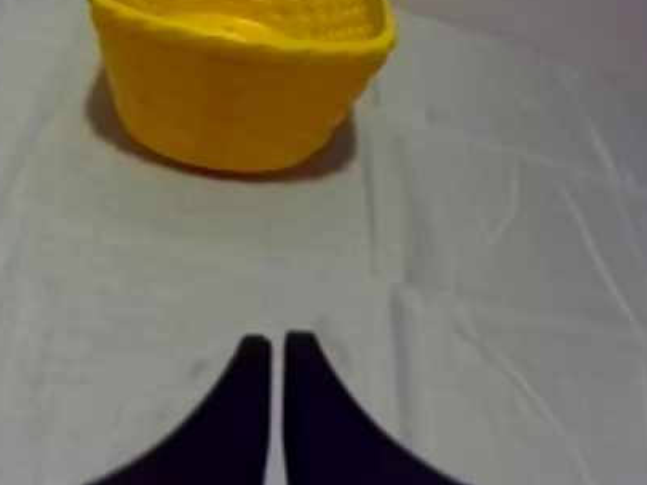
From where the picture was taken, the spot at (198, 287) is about 31.6 cm away.
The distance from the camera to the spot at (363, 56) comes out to 31.9 cm.
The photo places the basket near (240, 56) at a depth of 29.5 cm.
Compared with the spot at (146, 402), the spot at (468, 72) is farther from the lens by 29.5 cm.
